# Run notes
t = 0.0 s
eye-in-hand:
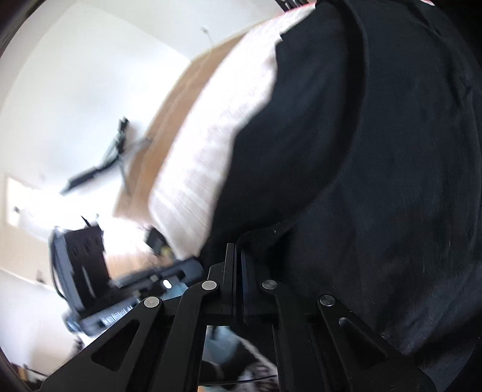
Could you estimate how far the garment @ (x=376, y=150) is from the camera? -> 97 mm.
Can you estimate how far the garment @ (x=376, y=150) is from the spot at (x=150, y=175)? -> 1447 mm.
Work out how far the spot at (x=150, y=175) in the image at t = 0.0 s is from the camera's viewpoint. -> 1312 mm.
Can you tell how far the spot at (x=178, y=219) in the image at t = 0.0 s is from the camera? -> 268 mm.
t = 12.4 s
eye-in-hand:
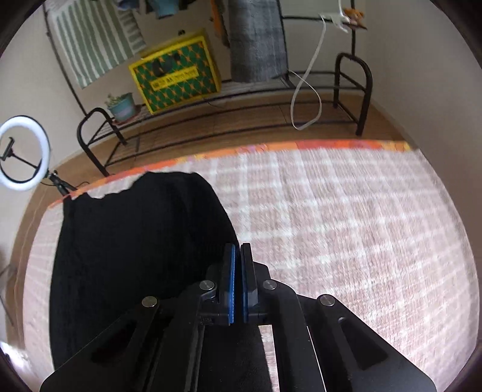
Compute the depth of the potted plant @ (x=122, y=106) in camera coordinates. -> 691 mm.
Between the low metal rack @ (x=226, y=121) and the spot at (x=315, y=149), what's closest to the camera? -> The spot at (x=315, y=149).
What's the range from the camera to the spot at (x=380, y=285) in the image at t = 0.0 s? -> 76 mm.
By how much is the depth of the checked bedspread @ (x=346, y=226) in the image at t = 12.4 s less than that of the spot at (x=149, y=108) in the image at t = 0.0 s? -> 1727 mm.
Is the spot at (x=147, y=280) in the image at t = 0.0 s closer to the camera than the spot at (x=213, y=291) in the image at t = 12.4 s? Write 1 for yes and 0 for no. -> 0
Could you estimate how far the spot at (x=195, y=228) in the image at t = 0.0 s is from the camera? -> 230 mm.
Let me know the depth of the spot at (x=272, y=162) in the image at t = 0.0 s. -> 151 mm.
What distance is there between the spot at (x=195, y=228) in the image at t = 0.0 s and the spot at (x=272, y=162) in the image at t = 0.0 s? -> 133 mm.
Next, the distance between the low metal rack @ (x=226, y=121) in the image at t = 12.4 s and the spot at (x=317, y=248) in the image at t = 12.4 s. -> 868 mm.
